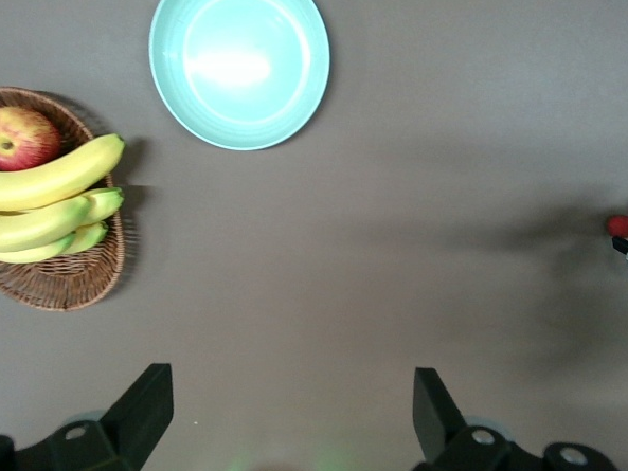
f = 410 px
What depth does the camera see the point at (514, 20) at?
454 mm
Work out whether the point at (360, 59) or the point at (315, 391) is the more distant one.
the point at (315, 391)
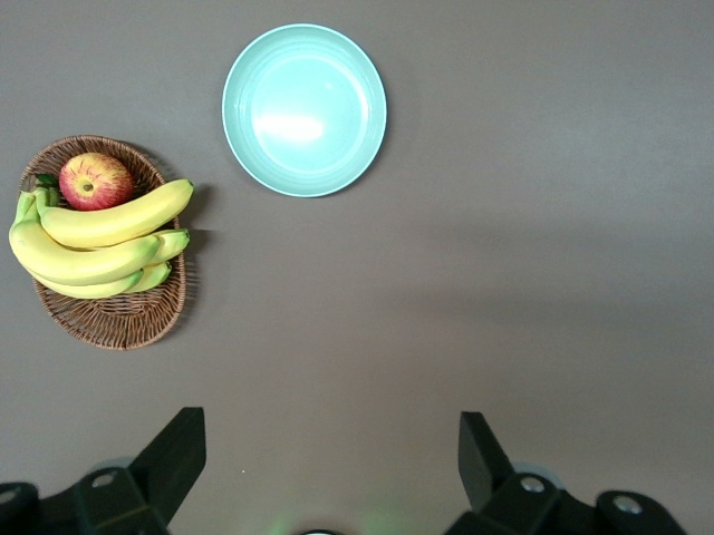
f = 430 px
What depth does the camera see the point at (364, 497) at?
667 mm
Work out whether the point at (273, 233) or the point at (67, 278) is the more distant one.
the point at (273, 233)
